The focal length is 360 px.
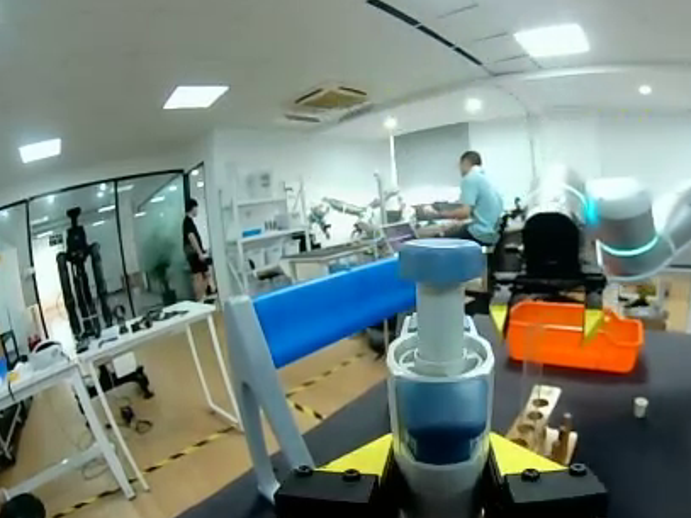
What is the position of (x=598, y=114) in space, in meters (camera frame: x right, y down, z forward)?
(3.408, -2.236, 3.933)

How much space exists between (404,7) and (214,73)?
6.191 ft

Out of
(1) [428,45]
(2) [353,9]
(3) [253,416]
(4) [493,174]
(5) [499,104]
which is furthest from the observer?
(4) [493,174]

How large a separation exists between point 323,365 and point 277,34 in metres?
2.69

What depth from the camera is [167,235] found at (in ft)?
18.39

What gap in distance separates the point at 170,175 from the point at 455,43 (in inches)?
191.33

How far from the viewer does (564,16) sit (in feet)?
6.52

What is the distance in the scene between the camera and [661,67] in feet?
7.21

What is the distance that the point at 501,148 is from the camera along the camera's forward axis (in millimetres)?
5234

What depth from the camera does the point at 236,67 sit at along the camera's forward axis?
300.9 centimetres

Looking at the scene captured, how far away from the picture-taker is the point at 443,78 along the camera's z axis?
12.435 feet

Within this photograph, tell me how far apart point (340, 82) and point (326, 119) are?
1.47 meters

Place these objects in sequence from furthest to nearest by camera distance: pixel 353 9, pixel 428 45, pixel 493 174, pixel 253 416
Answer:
1. pixel 493 174
2. pixel 428 45
3. pixel 353 9
4. pixel 253 416

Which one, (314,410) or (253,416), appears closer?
(253,416)

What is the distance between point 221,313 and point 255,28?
12.485 feet

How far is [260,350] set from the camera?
30.9 cm

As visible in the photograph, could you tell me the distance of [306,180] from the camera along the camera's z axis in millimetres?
5682

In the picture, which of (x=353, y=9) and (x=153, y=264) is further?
(x=153, y=264)

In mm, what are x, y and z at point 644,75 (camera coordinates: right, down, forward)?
(2977, -2177, 2521)

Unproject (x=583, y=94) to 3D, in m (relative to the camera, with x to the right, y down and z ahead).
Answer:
(2.836, -2.257, 3.539)

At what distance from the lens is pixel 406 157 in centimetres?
643.1

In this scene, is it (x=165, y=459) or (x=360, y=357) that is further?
(x=360, y=357)

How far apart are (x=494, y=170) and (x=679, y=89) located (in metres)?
3.23
